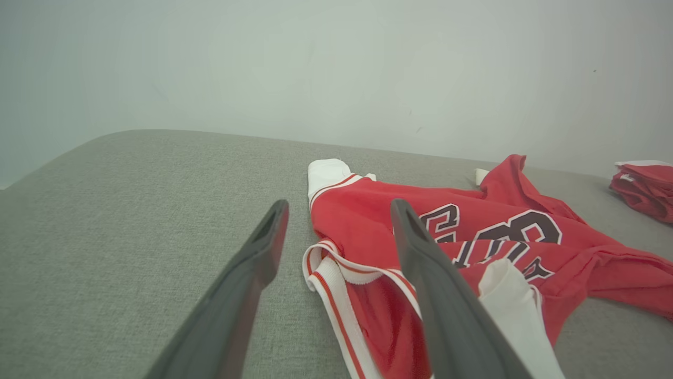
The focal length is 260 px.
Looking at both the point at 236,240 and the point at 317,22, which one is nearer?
the point at 236,240

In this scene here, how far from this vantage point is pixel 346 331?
15.9 centimetres

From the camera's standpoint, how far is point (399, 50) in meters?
0.506

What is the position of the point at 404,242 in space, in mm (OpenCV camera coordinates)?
(23, 20, 86)

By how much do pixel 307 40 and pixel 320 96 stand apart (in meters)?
0.108

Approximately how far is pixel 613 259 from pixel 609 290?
0.032 metres

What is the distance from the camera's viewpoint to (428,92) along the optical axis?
0.551m

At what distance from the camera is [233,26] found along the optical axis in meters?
0.466

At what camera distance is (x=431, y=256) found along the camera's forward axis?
0.076 m

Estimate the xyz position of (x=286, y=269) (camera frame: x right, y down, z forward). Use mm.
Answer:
(-37, 66, 196)

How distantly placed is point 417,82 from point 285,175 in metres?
0.387

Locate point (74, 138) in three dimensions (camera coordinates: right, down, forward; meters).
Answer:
(-0.588, -0.101, 0.551)

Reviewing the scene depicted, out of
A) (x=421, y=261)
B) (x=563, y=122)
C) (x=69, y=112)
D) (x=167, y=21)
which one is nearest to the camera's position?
(x=421, y=261)

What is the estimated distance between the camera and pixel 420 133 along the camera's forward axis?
23.53 inches

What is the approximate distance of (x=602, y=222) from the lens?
1.067 feet

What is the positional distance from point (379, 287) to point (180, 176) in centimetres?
24.4

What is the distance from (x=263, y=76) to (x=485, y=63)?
1.519ft

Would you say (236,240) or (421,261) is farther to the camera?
(236,240)

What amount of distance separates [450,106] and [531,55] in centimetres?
19.2

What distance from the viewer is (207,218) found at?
9.09 inches

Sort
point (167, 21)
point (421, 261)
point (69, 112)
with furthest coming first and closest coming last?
point (69, 112)
point (167, 21)
point (421, 261)

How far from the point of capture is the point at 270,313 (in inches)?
6.64

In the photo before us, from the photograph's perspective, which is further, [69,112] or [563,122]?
[563,122]
